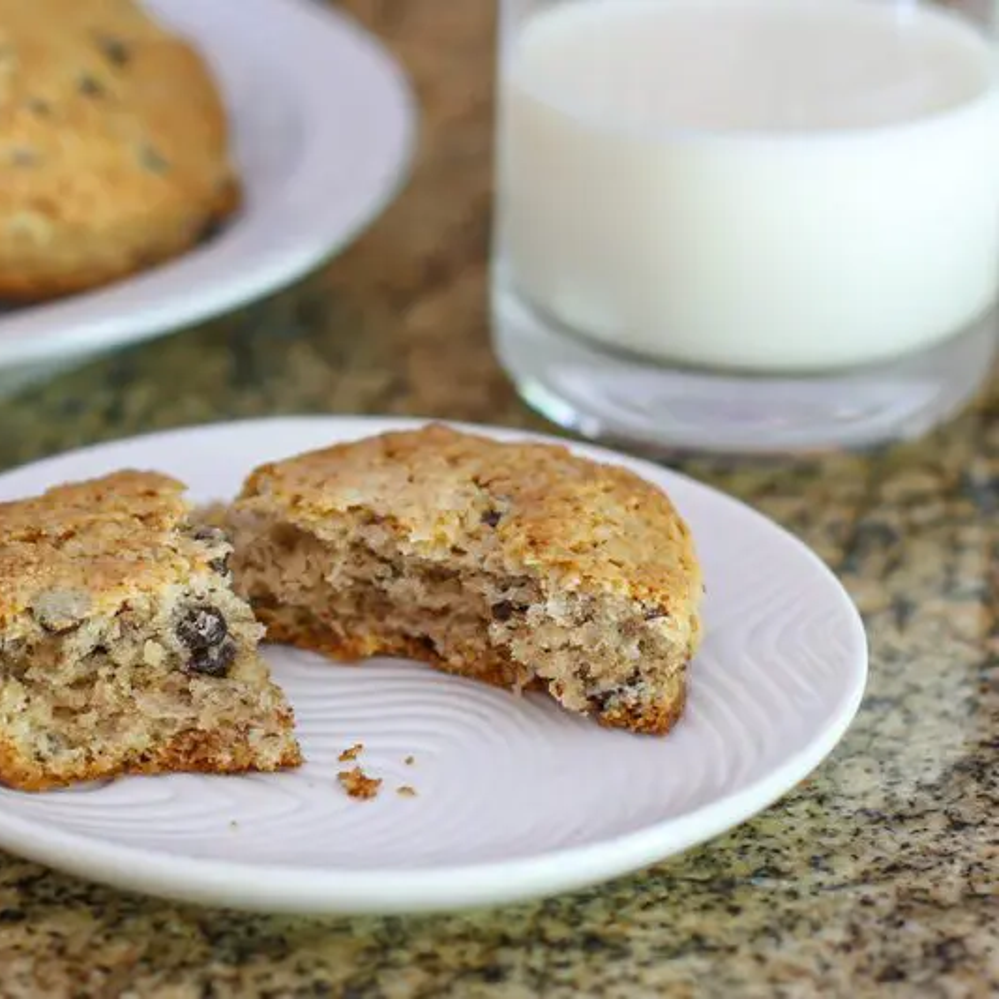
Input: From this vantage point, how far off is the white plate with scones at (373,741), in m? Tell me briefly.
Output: Approximately 0.497 m.
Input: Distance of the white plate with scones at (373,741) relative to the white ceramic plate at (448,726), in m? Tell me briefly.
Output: Around 0.013 m.
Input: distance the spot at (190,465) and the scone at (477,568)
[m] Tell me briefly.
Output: Around 0.072 m.
